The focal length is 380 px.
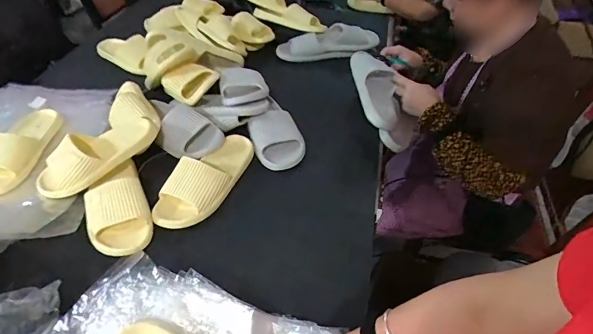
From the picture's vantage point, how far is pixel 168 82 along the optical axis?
36.08 inches

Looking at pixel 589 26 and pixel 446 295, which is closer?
pixel 446 295

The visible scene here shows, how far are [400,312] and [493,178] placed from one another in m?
0.541

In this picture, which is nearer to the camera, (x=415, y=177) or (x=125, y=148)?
(x=125, y=148)

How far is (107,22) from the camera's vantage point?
7.857 ft

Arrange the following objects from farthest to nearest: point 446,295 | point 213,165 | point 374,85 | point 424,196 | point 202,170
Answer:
1. point 424,196
2. point 374,85
3. point 213,165
4. point 202,170
5. point 446,295

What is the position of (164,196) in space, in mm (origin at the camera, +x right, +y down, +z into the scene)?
(-253, 56, 732)

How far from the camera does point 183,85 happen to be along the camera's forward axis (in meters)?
0.878

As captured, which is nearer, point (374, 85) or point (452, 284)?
point (452, 284)

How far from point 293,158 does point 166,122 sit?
11.54 inches

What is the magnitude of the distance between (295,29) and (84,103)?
26.54 inches

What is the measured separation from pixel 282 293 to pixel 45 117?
0.682m

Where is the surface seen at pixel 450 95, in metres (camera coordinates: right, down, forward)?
(0.414, -0.192, 1.022)

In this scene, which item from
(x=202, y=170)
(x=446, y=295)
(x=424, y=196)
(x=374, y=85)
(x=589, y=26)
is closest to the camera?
(x=446, y=295)

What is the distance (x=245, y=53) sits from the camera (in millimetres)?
1200

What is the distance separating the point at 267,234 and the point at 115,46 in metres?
0.781

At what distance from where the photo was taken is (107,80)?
5.762ft

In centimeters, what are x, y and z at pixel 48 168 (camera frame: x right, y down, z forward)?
(-47.7, 0.3, 73.3)

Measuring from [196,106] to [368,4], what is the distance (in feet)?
4.843

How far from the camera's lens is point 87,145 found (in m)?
0.769

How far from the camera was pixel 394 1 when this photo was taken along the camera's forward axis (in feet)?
5.494

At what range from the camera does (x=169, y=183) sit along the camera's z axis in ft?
2.402

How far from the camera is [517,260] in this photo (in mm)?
1072
